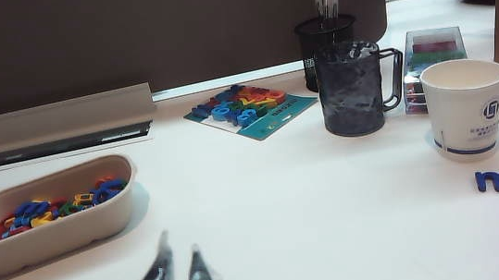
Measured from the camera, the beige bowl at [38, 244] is 41 centimeters away.
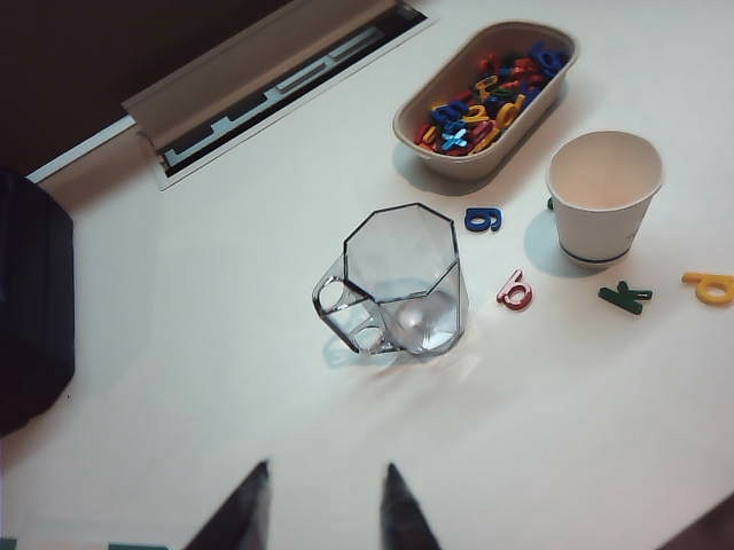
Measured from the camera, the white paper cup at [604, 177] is 39 centimeters away.
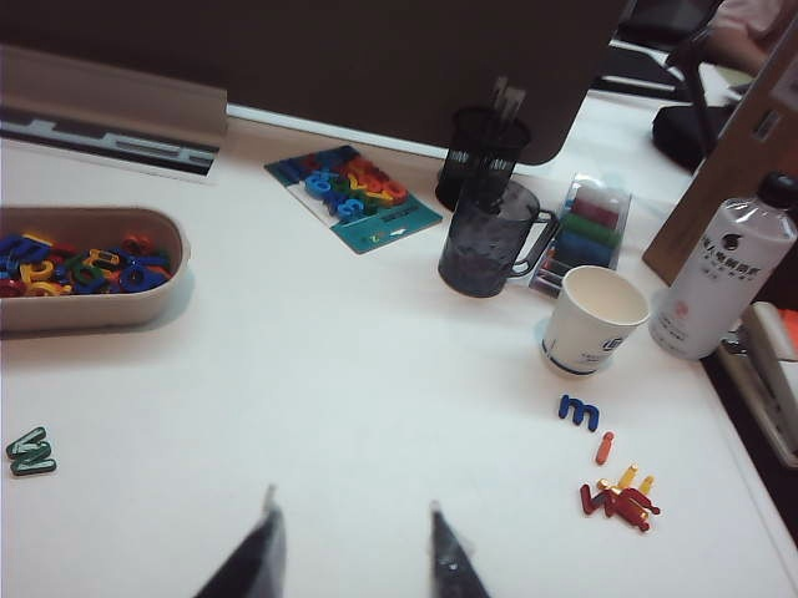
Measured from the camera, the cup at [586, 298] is 51 centimeters away.
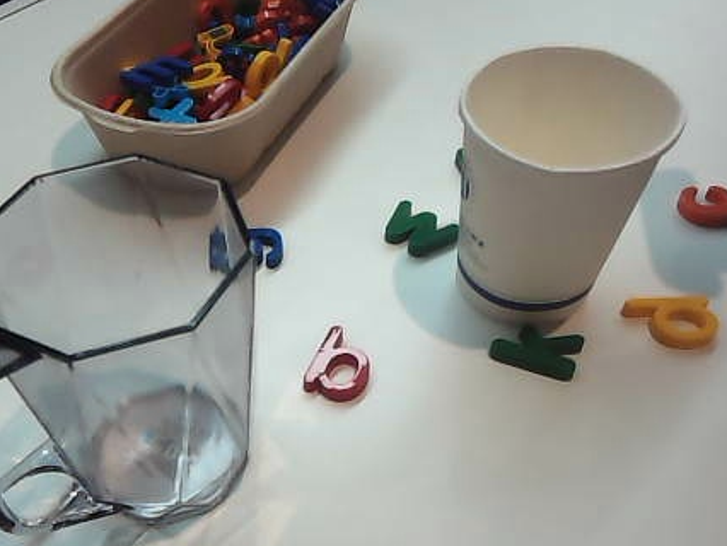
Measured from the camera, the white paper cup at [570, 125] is 30 centimeters away.
